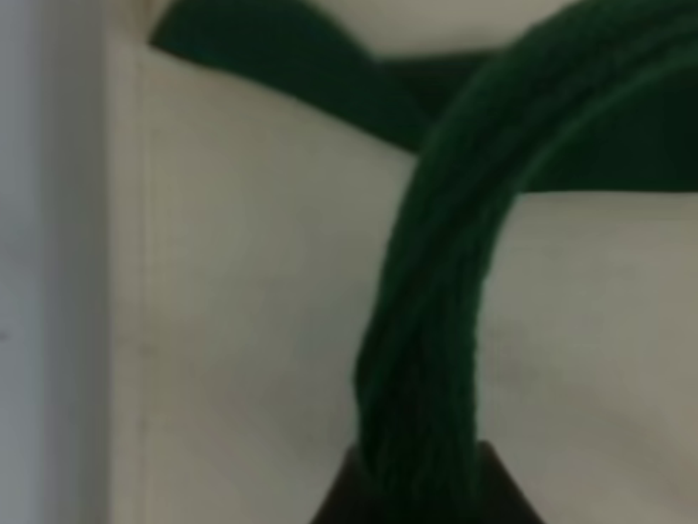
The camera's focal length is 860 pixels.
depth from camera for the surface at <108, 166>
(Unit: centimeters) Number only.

24.0

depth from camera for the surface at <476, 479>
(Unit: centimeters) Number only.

10.5

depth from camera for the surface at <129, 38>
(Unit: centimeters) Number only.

23.5

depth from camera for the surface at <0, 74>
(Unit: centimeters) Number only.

23.6

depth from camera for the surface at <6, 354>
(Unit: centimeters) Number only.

24.2

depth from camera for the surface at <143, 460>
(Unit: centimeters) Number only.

24.9

